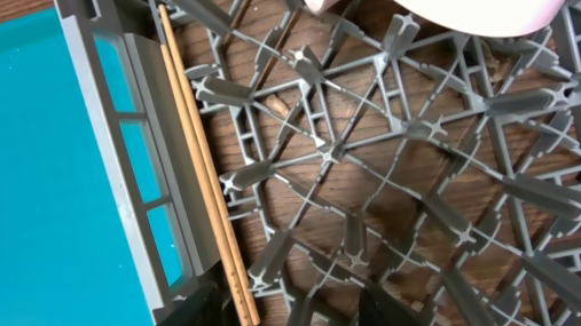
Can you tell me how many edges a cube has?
A cube has twelve edges.
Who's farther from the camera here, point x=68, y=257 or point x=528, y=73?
point x=68, y=257
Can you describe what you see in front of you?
I'm looking down at a grey dish rack with upright prongs, standing on a brown wood-grain surface. Two thin wooden sticks that look like chopsticks lie in a narrow section at its side, with a bright blue area beyond. Part of a smooth, pale pinkish-white object shows at the top.
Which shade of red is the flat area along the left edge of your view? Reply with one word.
Blue
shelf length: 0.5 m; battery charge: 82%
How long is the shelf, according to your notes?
The shelf is 0.5 m long.
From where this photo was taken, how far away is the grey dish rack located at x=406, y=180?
about 26.5cm
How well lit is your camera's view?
Fairly bright and clear
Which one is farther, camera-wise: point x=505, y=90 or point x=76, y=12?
point x=505, y=90
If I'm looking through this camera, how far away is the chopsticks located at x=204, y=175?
about 26.0cm
